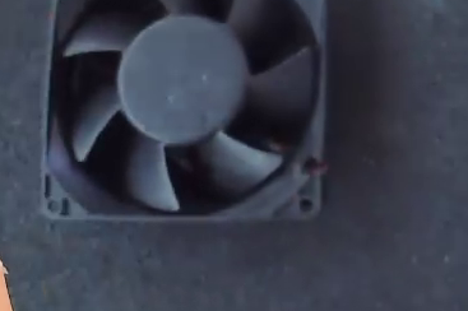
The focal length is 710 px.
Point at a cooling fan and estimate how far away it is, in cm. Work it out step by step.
Location: (186, 94)
Opposite edges: (49, 81), (324, 81)
Apparent size = 324 - 49 = 275 px
True size: about 9.3 cm
Depth = focal length * true size / apparent size = 710 * 9.3 / 275 = 24.0 cm
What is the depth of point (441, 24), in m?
0.26
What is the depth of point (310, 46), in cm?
23.0
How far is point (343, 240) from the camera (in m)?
0.26
